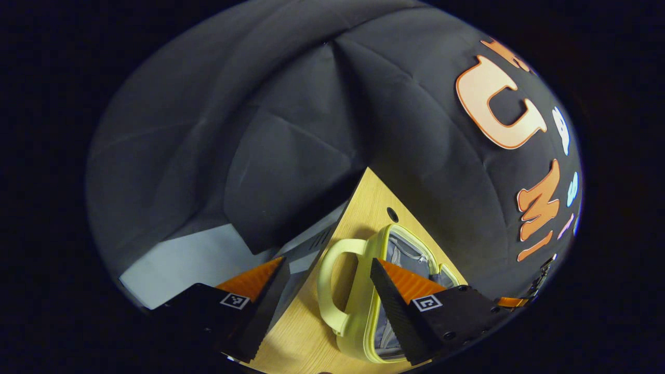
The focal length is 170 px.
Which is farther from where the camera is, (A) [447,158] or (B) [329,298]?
(A) [447,158]

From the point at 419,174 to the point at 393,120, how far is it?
0.699 feet

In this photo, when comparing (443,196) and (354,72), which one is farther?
(443,196)

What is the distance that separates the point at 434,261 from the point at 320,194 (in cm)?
47.4

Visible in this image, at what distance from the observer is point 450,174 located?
436 mm

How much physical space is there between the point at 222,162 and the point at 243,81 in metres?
0.320

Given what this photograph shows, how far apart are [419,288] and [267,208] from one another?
0.654 metres

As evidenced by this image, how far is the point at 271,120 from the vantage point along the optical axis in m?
0.436

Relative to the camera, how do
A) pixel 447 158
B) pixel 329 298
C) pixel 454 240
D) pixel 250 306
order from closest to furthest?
pixel 250 306 → pixel 329 298 → pixel 447 158 → pixel 454 240

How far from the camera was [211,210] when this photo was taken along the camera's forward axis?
1.962ft

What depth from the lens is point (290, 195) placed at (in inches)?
24.67

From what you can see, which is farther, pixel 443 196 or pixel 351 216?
pixel 443 196

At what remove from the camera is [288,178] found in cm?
57.9

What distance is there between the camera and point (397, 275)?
0.105 meters

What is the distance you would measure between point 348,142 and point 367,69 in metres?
0.277

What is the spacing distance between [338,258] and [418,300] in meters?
0.161

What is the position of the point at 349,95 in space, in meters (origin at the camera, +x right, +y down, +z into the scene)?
(0.052, -0.326, 0.420)

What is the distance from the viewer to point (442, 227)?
0.549 metres

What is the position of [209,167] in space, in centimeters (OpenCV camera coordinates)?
(-40.3, -9.0, 43.6)

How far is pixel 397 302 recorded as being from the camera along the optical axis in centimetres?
7.1

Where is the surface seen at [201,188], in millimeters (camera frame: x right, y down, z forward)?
(-479, -12, 473)

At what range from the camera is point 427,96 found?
13.20 inches

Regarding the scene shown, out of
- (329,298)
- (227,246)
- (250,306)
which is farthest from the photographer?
(227,246)
